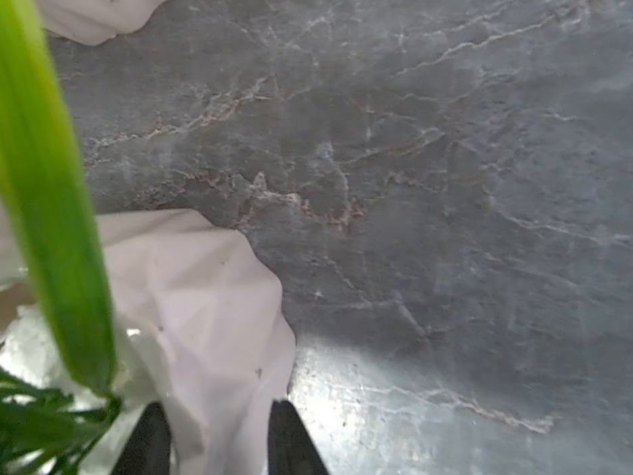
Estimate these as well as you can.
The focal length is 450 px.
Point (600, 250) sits 15.6 centimeters from the camera.
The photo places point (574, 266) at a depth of 15.7 centimeters.
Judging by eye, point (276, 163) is 15.9 centimeters from the camera.
